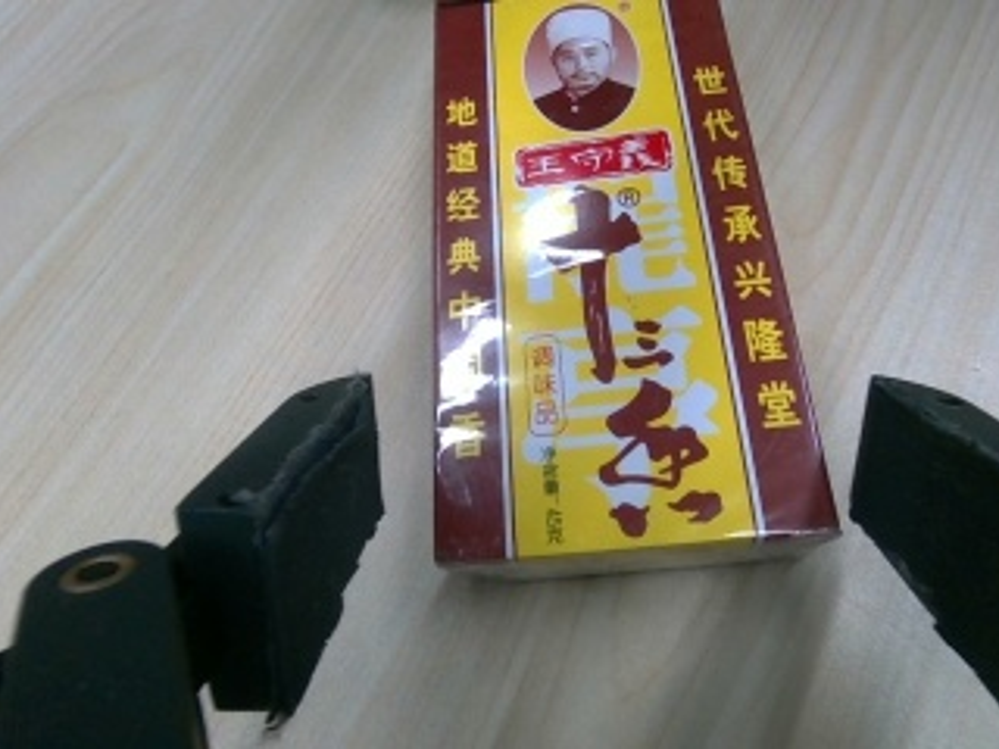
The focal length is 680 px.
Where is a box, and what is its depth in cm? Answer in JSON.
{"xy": [629, 460], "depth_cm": 10.2}
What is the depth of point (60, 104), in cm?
17.5
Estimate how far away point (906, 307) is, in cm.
13.1
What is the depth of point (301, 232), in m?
0.152
